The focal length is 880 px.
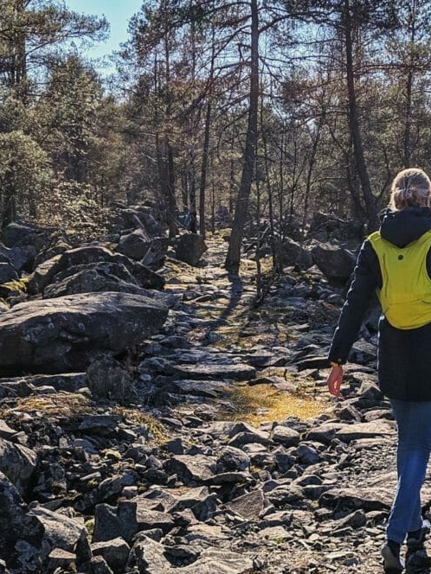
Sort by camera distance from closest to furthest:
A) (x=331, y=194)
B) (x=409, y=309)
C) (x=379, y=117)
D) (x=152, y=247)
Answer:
(x=409, y=309) < (x=152, y=247) < (x=379, y=117) < (x=331, y=194)

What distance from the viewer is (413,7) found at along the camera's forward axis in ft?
84.8

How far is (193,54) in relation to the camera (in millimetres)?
23687

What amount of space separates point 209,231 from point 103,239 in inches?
658

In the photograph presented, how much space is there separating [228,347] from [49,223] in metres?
11.6

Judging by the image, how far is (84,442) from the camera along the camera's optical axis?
814 cm

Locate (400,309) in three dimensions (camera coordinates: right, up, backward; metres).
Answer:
(1.14, -0.14, -5.37)

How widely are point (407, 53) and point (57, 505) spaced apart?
2218 cm

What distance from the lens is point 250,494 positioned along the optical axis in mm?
7210

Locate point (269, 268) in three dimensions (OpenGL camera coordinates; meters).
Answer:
(1.49, 0.49, -24.05)

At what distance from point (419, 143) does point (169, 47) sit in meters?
17.3

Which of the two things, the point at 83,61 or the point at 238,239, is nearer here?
the point at 238,239

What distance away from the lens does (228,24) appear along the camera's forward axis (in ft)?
74.5

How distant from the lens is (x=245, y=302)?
18.8 meters

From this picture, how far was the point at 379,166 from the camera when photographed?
42.0 meters

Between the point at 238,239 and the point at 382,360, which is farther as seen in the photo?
the point at 238,239

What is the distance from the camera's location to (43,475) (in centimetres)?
720

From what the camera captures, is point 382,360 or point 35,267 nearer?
point 382,360

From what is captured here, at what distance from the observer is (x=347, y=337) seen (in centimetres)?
576

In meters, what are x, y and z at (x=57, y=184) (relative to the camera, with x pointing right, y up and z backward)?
(-3.90, 2.54, -23.23)

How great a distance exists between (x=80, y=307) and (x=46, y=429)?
3711 millimetres

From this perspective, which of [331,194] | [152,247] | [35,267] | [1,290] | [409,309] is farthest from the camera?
[331,194]

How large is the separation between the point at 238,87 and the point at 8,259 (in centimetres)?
736
